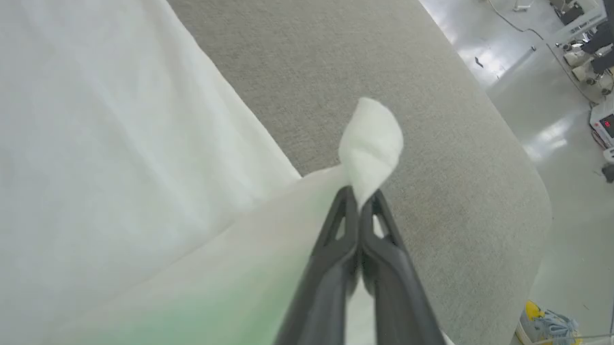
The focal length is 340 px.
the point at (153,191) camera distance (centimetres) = 16.2
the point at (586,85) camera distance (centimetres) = 230.2
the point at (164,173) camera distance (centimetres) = 16.8
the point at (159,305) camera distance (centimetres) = 14.3
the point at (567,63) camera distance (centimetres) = 232.6
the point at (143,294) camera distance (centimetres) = 14.3
